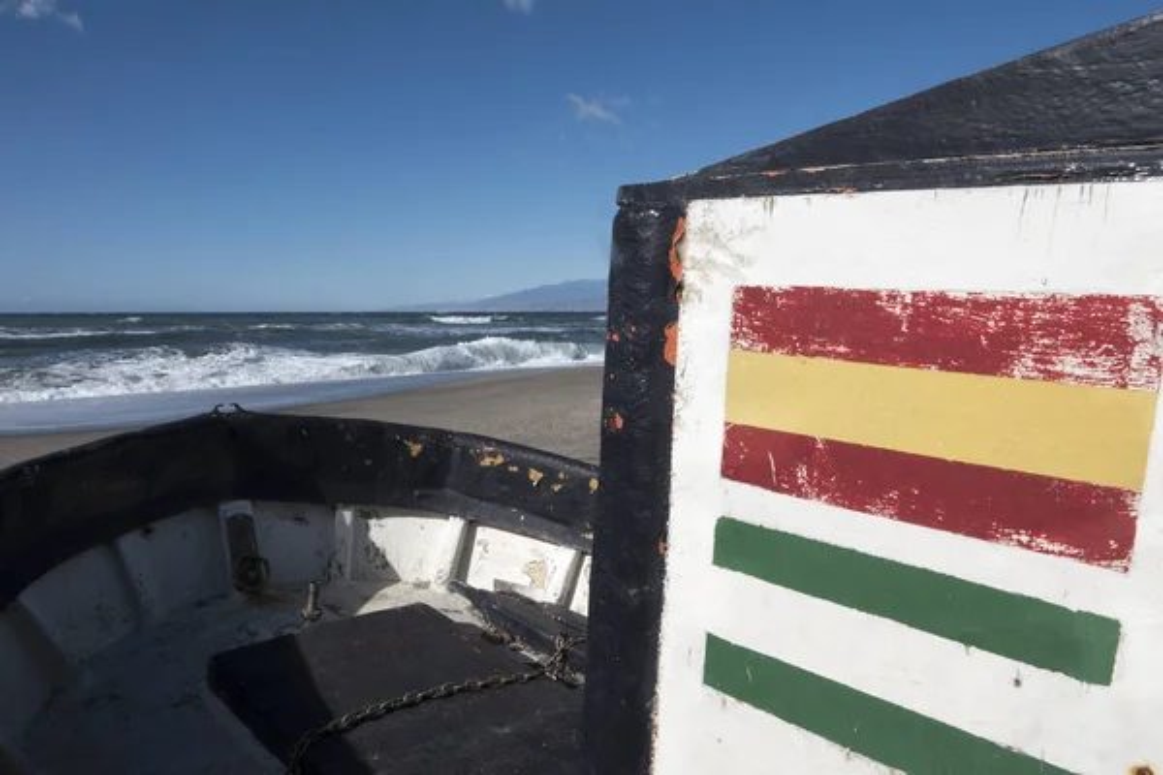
Is pixel (1146, 31) farther from the camera than the green stripe seen at (925, 599), or is it the other way around? Answer in a sentence.
Given pixel (1146, 31) and the green stripe seen at (925, 599), the farther one from the lens is the green stripe seen at (925, 599).
Where along the depth axis is the yellow stripe seen at (948, 413), counting from the camera? Answer in a sentence.
The yellow stripe seen at (948, 413) is at a depth of 97.7 centimetres.
Are the camera and the red stripe seen at (960, 334) separated by more than 50 centimetres?
yes
